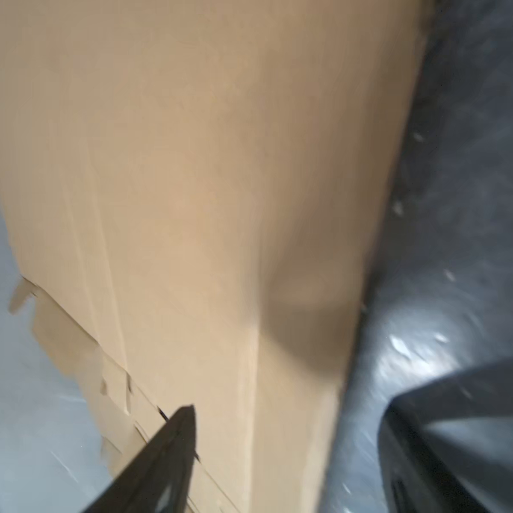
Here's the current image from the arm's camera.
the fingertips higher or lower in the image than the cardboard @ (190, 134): Lower.
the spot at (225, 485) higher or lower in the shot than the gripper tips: Lower.
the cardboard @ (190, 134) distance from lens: 103 millimetres.
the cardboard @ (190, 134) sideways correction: 33 millimetres left.
